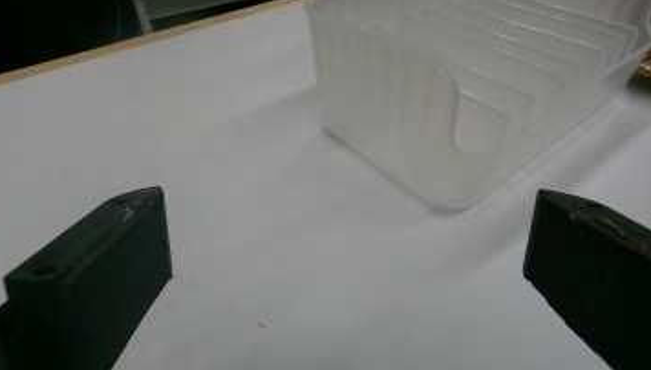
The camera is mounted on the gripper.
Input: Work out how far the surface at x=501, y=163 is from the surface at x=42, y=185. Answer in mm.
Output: 297 millimeters
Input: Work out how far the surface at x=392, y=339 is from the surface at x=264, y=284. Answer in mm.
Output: 70 millimeters
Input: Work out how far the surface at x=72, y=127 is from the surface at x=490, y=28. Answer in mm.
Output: 344 millimeters
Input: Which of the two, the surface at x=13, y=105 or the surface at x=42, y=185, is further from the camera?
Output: the surface at x=13, y=105
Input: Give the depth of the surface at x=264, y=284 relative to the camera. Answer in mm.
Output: 208 millimeters
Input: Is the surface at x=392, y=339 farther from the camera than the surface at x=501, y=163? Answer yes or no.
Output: no
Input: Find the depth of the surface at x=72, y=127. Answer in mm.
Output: 313 millimeters
